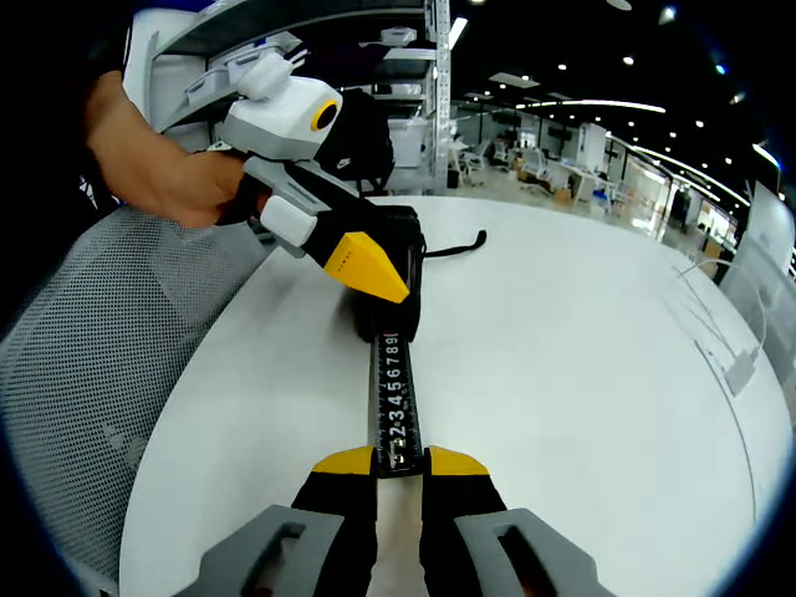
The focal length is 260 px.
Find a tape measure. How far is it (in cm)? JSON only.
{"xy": [399, 448], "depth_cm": 11.3}
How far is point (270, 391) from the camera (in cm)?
15.6
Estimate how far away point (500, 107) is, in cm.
393.7
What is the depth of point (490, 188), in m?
3.468
